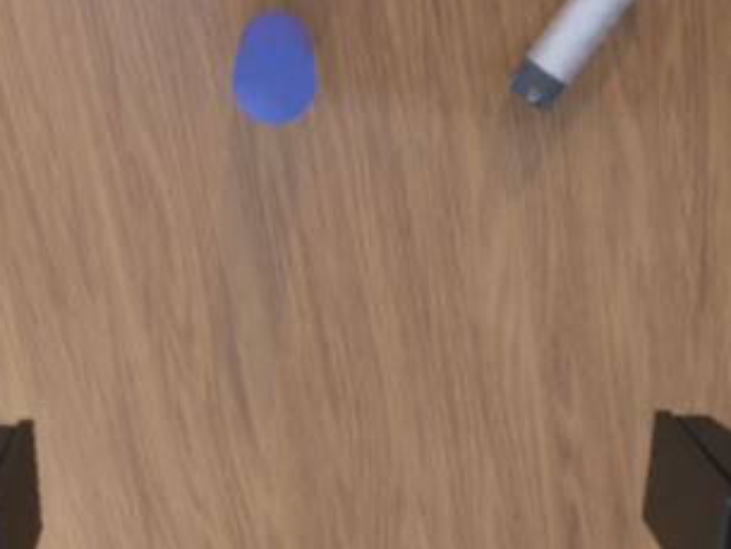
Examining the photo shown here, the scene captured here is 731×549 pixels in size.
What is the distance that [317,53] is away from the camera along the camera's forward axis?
0.458 m

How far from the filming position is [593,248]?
50.0 cm

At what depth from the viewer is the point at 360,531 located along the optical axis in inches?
21.47

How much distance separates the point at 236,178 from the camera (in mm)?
475

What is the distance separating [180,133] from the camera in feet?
1.528

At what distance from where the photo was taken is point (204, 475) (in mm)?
528

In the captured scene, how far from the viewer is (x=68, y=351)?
1.636ft

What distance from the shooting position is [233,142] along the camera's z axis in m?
0.469

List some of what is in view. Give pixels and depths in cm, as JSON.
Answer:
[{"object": "cylinder", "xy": [274, 68], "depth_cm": 38.5}, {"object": "battery", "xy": [581, 25], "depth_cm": 44.2}]
